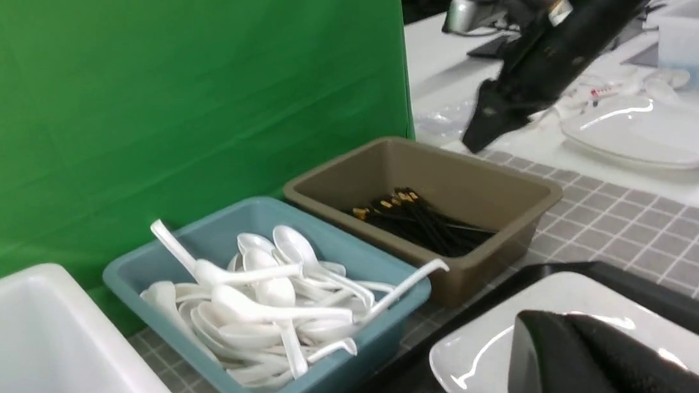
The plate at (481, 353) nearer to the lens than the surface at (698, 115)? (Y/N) Y
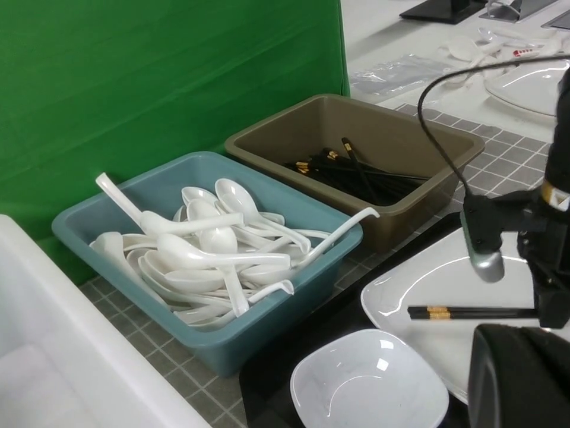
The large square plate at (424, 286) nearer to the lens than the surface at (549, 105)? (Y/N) Y
